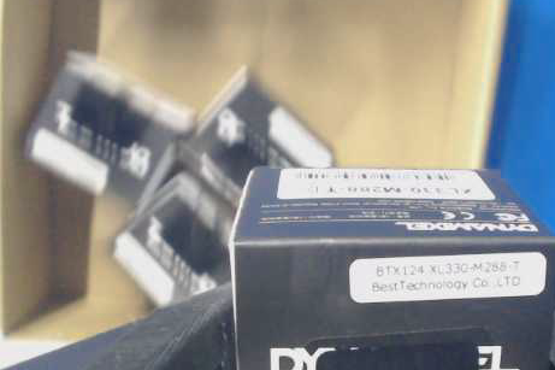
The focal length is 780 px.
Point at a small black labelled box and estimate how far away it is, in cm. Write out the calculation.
Pixel: (396, 289)
Endpoints: (236, 319), (551, 319)
Size in pixels = 551 - 236 = 315 px
Physical size ≈ 5.4 cm
Depth = focal length × physical size / size in pixels = 780 × 5.4 / 315 = 13.4 cm
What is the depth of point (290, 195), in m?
0.149
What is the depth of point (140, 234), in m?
0.376
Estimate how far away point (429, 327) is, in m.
0.134
